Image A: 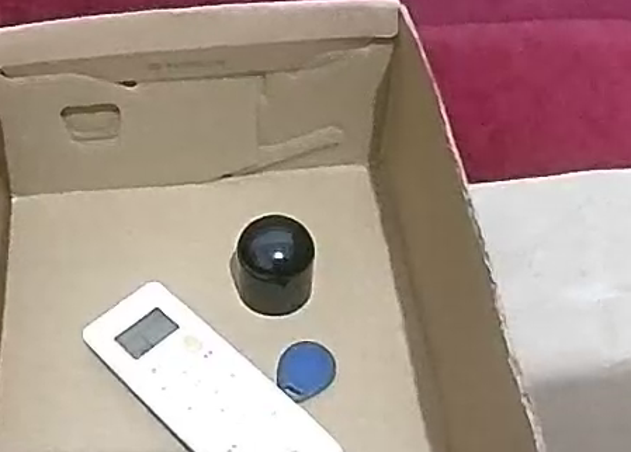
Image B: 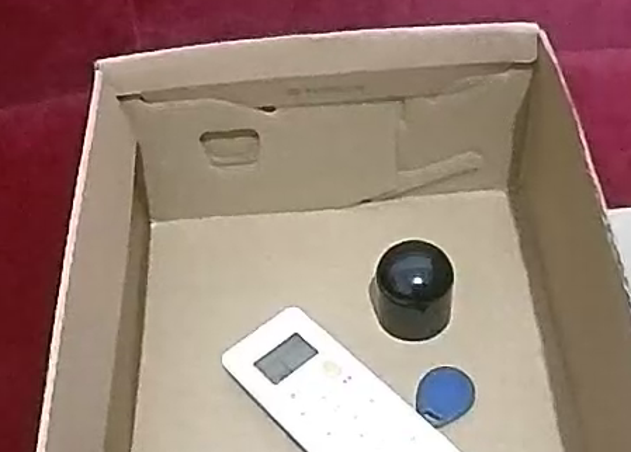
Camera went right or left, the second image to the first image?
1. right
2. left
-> 1.
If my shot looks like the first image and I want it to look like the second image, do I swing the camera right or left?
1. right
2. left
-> 2.
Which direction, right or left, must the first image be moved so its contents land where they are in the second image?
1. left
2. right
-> 2.
